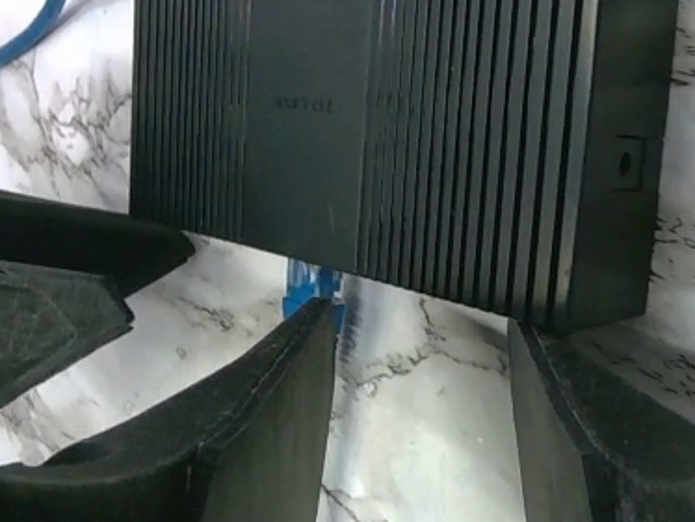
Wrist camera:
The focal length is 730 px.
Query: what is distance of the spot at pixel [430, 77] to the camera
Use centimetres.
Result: ~12.8 centimetres
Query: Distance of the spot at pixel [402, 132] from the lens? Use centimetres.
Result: ~13.5 centimetres
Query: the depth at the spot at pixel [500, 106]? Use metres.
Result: ~0.117 metres
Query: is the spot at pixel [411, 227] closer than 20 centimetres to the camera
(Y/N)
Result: Y
